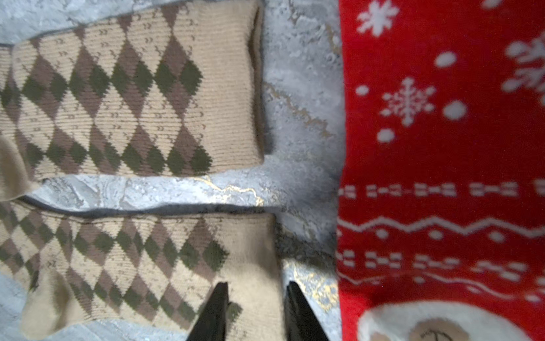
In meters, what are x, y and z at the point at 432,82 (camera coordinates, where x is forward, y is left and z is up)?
(0.082, -0.057, 0.029)

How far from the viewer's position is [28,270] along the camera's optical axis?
0.555 feet

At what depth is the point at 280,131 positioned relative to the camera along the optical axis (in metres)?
0.104

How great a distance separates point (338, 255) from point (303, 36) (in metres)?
0.088

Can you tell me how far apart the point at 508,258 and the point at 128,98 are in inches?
6.86

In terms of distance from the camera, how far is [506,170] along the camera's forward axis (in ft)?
0.264

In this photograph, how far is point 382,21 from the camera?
8.3cm

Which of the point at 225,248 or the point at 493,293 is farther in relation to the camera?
the point at 225,248

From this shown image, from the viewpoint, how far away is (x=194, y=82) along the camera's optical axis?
0.346ft

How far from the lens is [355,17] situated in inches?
3.35

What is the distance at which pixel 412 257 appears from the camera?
0.087 metres

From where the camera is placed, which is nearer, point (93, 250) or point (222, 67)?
point (222, 67)

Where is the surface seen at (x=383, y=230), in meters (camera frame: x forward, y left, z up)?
(0.089, -0.043, -0.022)

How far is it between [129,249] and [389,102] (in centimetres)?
16.3

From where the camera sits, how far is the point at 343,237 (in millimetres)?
93

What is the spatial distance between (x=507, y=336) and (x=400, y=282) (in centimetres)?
4.3

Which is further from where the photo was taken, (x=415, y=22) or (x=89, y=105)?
(x=89, y=105)
